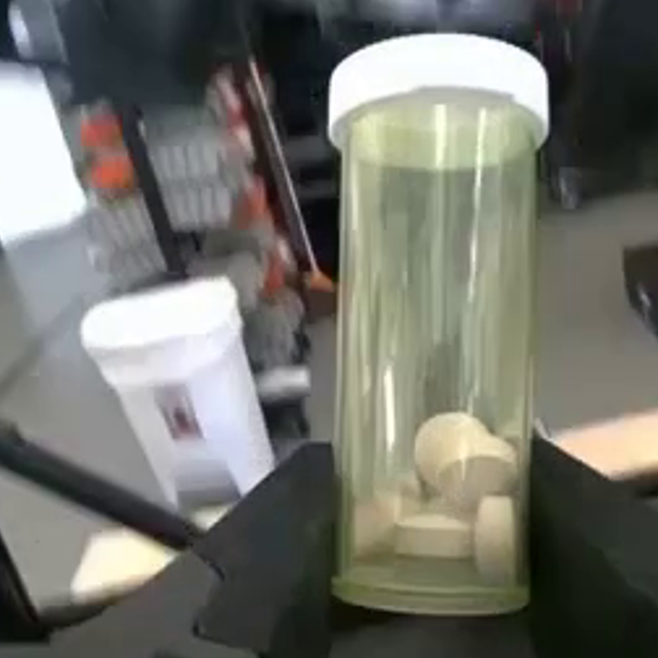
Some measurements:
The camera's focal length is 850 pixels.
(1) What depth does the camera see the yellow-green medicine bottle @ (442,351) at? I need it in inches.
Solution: around 4in
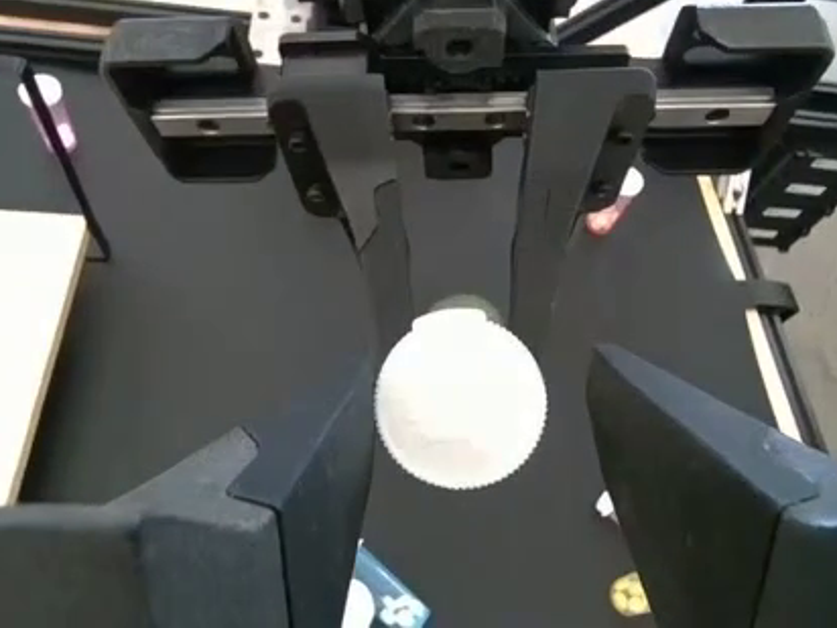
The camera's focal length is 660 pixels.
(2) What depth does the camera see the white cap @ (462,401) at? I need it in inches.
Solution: around 4in
